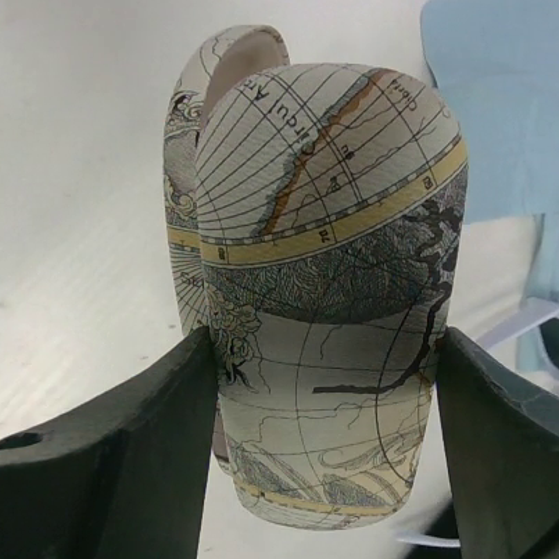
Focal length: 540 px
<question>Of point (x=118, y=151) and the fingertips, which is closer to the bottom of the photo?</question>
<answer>the fingertips</answer>
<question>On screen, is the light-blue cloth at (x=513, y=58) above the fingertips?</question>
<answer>yes</answer>
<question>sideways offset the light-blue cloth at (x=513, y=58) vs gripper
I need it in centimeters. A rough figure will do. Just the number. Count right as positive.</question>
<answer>+11</answer>
